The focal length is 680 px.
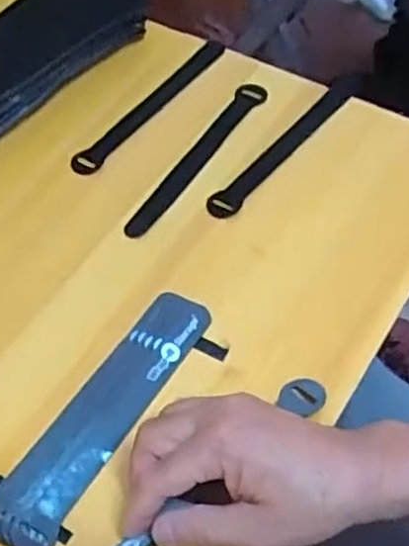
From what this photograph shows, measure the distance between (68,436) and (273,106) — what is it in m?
0.346

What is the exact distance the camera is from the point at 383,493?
0.341m

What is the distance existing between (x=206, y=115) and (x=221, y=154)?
54 mm

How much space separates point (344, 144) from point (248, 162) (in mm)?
80

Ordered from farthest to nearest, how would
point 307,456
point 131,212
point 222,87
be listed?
point 222,87 → point 131,212 → point 307,456

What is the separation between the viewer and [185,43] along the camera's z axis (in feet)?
2.146

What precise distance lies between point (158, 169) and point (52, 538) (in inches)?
11.76

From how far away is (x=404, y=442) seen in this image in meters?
0.359

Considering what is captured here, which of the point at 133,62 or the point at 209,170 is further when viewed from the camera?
the point at 133,62

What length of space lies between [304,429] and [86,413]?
0.147 m

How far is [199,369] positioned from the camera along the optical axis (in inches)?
17.62

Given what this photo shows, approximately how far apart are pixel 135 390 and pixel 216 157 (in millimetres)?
213

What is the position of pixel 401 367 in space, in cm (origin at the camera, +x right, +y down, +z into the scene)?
(27.3, 13.3, 96.2)

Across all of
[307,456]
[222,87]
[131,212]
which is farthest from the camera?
[222,87]

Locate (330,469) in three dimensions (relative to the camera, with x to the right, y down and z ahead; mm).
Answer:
(64, 99, 340)

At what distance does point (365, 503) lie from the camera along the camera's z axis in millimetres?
339

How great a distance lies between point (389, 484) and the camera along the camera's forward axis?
0.342 m

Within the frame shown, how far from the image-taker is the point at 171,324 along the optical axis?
463 millimetres

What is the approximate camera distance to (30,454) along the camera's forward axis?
40.6 cm

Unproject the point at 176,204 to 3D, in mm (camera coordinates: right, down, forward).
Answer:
(-22, -51, 530)

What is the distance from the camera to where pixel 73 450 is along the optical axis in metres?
0.412

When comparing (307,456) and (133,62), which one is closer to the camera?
(307,456)

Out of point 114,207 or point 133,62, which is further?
point 133,62
